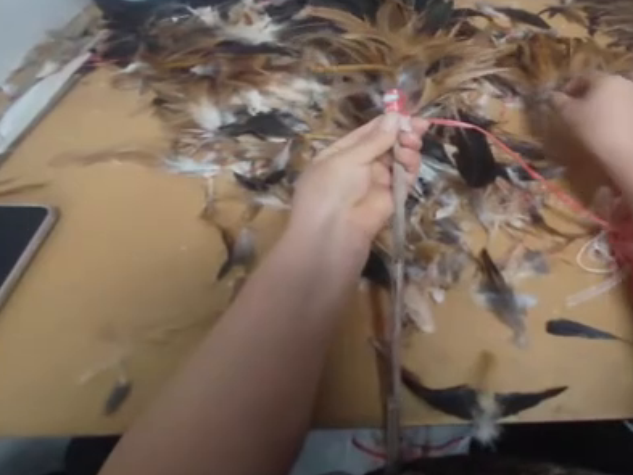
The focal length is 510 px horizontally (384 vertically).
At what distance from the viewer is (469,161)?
1.379 ft

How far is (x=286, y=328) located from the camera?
0.323m

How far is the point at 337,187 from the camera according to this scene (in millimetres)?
319

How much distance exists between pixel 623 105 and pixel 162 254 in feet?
1.249

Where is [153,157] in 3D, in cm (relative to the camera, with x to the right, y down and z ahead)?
(-14.0, -9.5, 48.0)

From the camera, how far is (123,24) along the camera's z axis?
550 mm

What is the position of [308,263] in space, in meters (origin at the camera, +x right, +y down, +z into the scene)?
(-0.003, 0.017, 0.318)

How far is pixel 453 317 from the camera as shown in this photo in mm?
381

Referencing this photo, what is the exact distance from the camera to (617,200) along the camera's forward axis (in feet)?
1.291

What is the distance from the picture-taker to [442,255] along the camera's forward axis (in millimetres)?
404

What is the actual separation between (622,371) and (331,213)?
240mm

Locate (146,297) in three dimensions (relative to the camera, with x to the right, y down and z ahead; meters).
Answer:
(-0.113, 0.047, 0.426)

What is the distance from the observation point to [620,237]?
1.260 feet

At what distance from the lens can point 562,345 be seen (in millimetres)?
366
